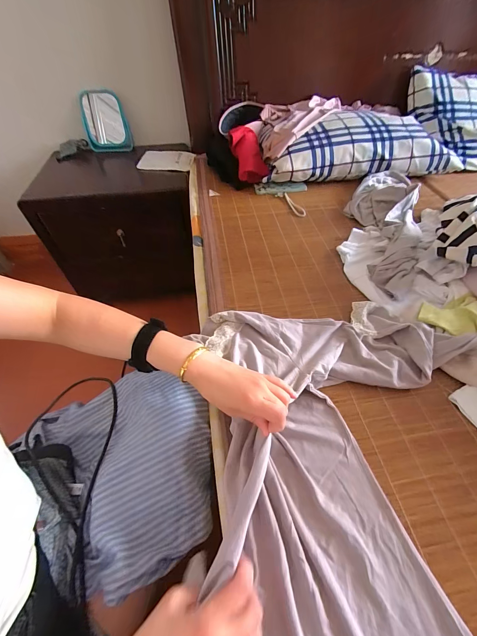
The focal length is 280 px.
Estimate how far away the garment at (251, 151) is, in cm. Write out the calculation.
Edge pixels: (238, 126), (256, 183)
True span: about 18.8 cm
Apparent span = sqrt((256 - 238)^2 + (183 - 126)^2) = 60 px
Distance from the camera = focal length * true span / apparent span = 280 * 18.8 / 60 = 87.7 cm
